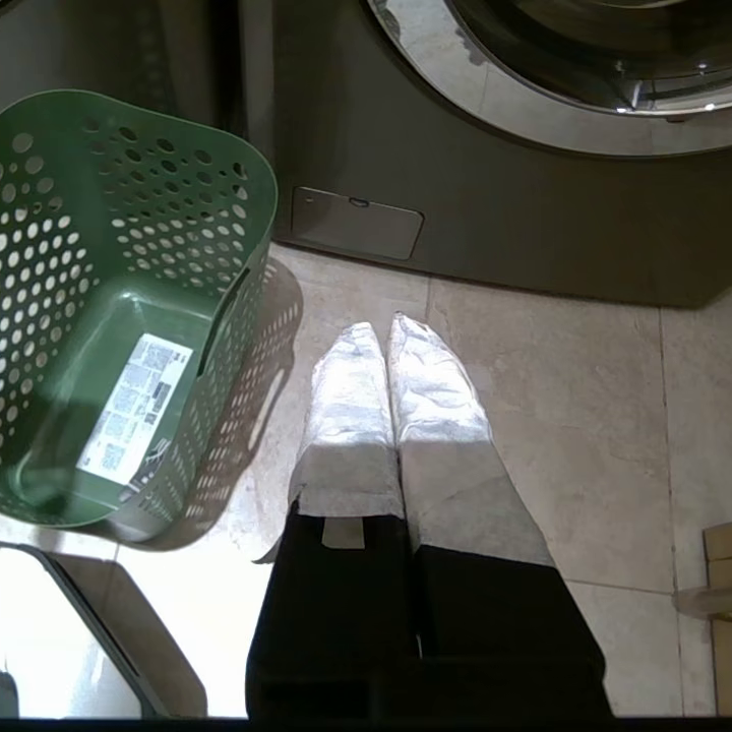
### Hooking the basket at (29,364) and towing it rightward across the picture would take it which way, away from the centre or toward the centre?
toward the centre

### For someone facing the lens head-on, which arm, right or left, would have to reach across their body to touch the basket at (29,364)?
left

